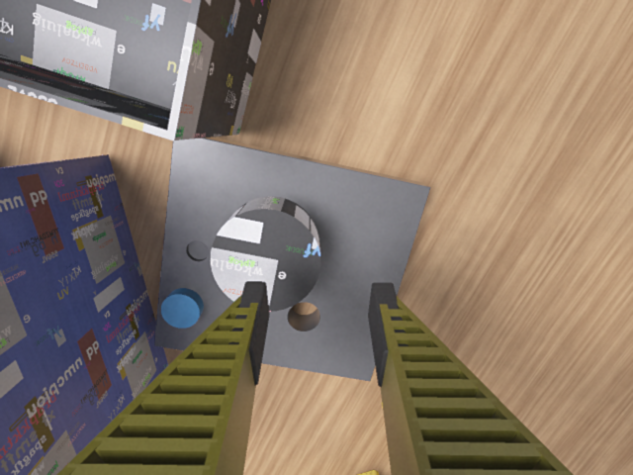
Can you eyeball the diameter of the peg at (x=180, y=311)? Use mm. 22 millimetres
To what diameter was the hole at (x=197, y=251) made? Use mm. 13 millimetres
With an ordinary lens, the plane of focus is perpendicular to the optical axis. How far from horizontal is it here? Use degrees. 17°
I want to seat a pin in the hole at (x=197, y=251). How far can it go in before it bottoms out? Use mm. 4 millimetres
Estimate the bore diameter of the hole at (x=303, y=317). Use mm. 21 millimetres
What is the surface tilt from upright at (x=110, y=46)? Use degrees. 90°
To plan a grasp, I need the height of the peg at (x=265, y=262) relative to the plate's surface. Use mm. 32 millimetres
